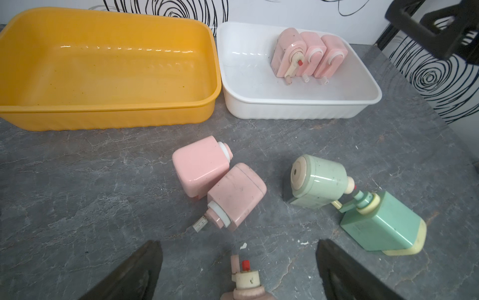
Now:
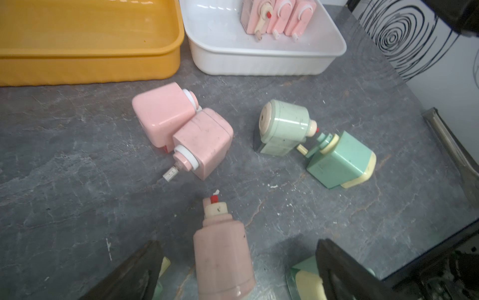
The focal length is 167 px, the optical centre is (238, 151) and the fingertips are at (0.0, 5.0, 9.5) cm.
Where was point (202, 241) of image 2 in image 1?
out of view
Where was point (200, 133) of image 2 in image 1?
[234, 192]
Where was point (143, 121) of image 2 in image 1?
[181, 175]
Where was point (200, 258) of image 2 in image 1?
out of view
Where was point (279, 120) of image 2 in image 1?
[314, 178]
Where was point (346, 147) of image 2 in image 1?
[390, 212]
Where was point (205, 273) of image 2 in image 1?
out of view
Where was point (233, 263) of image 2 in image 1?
out of view
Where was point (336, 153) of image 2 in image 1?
[379, 218]
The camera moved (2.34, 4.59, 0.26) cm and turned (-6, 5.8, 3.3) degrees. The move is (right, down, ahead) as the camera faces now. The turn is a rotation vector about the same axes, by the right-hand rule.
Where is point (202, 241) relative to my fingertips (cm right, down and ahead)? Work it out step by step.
In image 1: out of view, so can't triangulate
Depth: about 16.0 cm
Right of the camera: about -3.4 cm
Down from the camera: about 8.1 cm
Offset = (right, down, depth) - fingertips = (-3.4, 8.1, 16.0) - (0.0, 5.0, 9.5) = (-3.4, 3.1, 6.5) cm
Would the fingertips close on that exact spot? no
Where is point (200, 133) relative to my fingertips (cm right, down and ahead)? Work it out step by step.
In image 1: (234, 192)
Lens distortion: small, but non-square pixels can throw off triangulation
Depth: about 20.4 cm
Right of the camera: about -4.6 cm
Down from the camera: about -2.0 cm
Offset = (right, down, depth) - fingertips = (-4.6, -2.0, 20.4) - (0.0, 5.0, 9.5) = (-4.6, -7.0, 10.9) cm
Would the fingertips close on that exact spot? no
